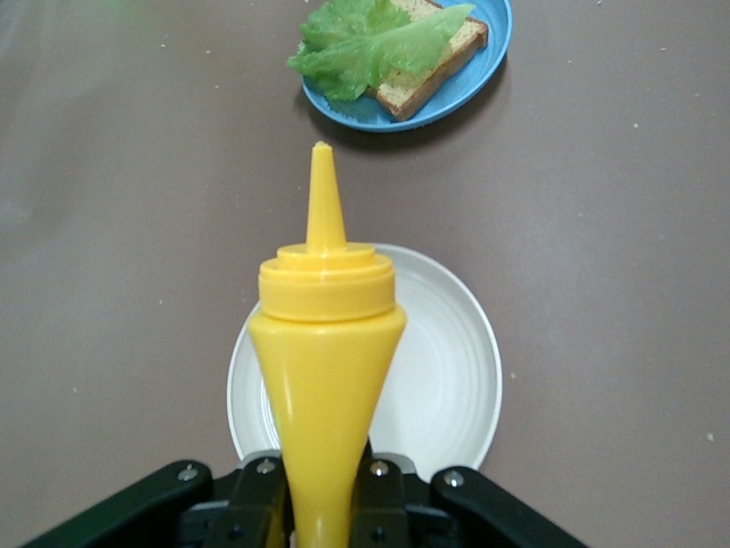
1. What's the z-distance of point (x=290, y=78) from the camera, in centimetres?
approx. 46.1cm
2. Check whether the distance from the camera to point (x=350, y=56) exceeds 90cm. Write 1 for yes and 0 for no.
0
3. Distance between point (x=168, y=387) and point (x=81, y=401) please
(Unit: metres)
approx. 0.091m
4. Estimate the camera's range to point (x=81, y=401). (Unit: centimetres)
approx. 39.2cm
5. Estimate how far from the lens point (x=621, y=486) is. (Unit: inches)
approx. 10.4in
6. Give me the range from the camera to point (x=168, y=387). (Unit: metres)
approx. 0.373m
